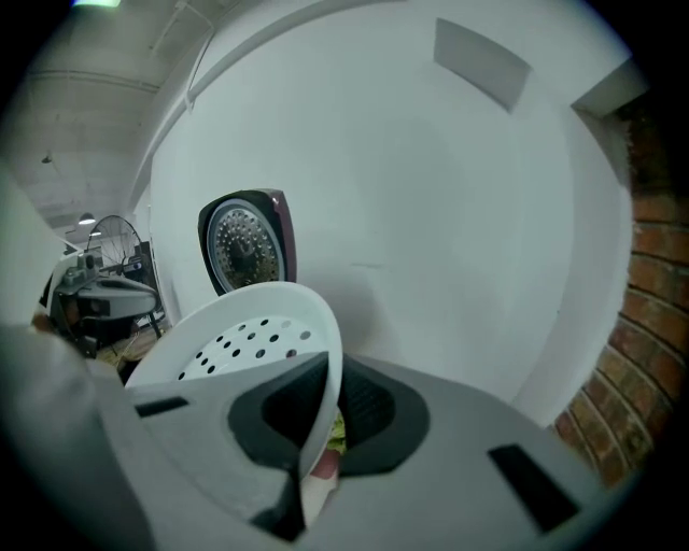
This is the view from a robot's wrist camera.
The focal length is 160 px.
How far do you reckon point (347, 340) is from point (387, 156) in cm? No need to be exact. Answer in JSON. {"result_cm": 50}
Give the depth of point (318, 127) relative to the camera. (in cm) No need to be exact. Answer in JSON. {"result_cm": 35}
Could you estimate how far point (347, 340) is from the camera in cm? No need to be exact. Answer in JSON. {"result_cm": 46}
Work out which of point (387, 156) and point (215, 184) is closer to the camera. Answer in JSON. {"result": "point (387, 156)"}
